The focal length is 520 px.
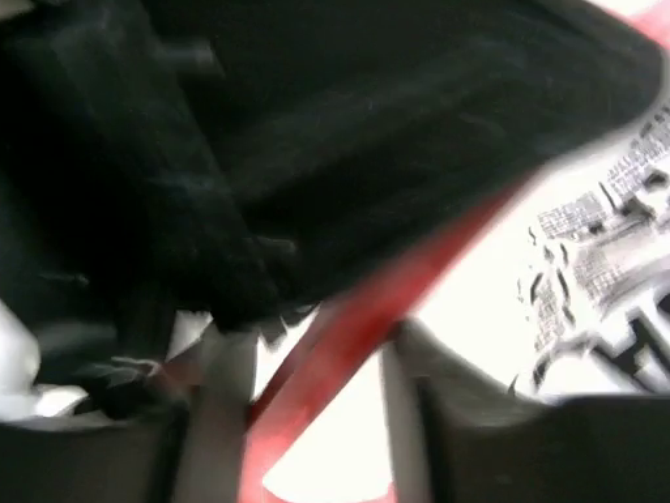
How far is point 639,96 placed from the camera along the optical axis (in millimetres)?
83

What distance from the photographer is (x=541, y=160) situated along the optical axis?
8.4 cm

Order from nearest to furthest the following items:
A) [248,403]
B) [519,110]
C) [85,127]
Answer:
1. [85,127]
2. [519,110]
3. [248,403]

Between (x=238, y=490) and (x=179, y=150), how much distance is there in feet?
0.203

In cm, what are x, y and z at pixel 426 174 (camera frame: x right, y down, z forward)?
(1.4, -1.2, 8.1)

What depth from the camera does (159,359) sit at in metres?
0.071

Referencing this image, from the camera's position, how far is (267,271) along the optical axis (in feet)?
0.250

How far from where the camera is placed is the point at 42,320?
0.062m

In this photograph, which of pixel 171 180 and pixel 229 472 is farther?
pixel 229 472

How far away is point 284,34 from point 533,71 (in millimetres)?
39

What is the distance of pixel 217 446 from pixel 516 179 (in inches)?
2.50

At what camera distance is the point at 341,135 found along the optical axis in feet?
0.244

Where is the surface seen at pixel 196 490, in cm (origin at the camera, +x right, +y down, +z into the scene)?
(-1.8, 3.1, 6.8)

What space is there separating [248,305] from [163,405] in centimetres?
1.8

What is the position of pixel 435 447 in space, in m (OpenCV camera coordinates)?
(0.008, 0.017, 0.044)

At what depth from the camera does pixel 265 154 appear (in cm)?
7.3

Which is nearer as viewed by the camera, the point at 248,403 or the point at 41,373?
the point at 41,373

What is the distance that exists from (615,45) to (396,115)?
0.037 meters

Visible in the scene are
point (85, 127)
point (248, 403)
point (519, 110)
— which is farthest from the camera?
point (248, 403)

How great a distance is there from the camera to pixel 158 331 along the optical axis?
7.2 cm

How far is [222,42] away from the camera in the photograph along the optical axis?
0.220 feet

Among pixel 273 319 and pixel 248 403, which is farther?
pixel 248 403

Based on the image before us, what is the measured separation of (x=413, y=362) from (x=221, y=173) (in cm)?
5.0
